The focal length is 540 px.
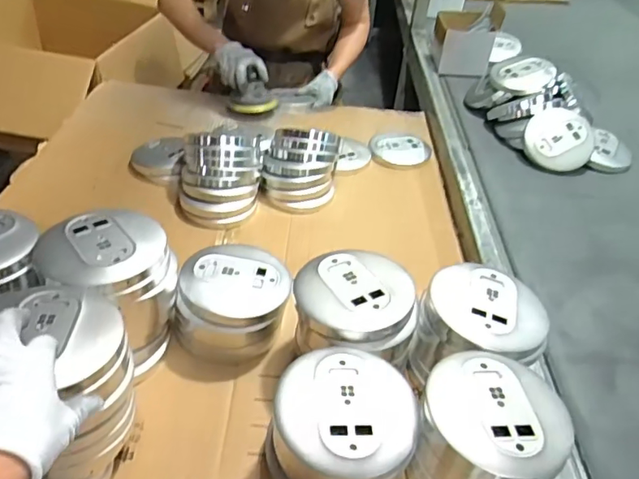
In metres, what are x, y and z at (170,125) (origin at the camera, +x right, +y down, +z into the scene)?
(-0.303, -0.232, 1.089)

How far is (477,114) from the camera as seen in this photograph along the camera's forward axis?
110.0 centimetres

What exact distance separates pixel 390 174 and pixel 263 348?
0.493m

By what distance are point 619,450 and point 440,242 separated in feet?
1.287

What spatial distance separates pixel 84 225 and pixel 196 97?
717 mm

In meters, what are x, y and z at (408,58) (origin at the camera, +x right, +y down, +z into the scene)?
(0.238, -0.483, 1.442)

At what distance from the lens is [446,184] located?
0.996m

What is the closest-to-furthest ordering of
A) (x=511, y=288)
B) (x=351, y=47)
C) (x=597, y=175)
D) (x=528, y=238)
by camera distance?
1. (x=511, y=288)
2. (x=528, y=238)
3. (x=597, y=175)
4. (x=351, y=47)

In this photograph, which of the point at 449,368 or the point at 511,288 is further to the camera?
the point at 511,288

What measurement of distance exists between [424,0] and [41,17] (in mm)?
1062

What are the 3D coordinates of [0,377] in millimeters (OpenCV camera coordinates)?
(-211, 91, 350)

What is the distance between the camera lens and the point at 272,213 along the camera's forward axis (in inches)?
36.22

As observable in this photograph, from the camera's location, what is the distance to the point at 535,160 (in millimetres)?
951

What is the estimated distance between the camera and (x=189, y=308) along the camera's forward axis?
2.008 ft

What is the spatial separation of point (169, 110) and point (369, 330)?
0.785 meters

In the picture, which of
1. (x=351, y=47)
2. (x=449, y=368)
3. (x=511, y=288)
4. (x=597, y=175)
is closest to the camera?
(x=449, y=368)

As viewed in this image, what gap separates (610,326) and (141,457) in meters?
0.579

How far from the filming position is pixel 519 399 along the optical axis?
49.2cm

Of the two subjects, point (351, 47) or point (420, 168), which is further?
point (351, 47)

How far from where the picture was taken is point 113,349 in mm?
462

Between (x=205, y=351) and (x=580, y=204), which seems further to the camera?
(x=580, y=204)

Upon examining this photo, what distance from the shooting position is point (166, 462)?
53.6cm

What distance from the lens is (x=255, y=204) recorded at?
3.024ft
